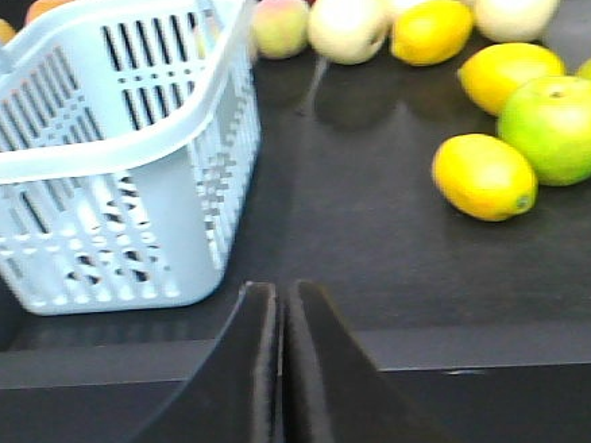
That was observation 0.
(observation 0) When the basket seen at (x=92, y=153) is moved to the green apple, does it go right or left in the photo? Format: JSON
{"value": "right"}
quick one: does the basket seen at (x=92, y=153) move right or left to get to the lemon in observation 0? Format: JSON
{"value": "right"}
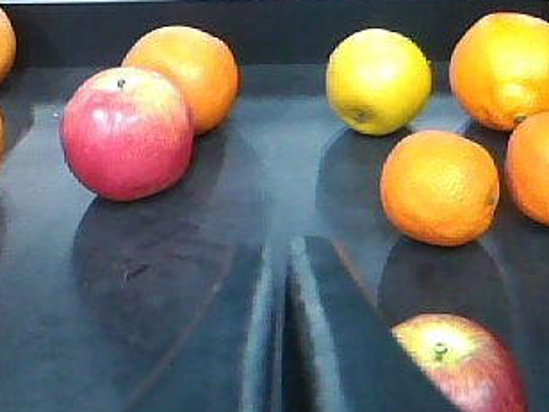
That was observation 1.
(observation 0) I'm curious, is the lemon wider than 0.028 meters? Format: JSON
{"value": true}
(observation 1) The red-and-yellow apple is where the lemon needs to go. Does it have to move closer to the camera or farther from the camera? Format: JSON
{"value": "closer"}
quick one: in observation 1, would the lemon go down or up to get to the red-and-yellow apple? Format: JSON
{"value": "down"}
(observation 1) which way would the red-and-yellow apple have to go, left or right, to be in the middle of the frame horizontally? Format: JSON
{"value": "left"}
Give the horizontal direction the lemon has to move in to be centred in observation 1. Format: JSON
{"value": "left"}
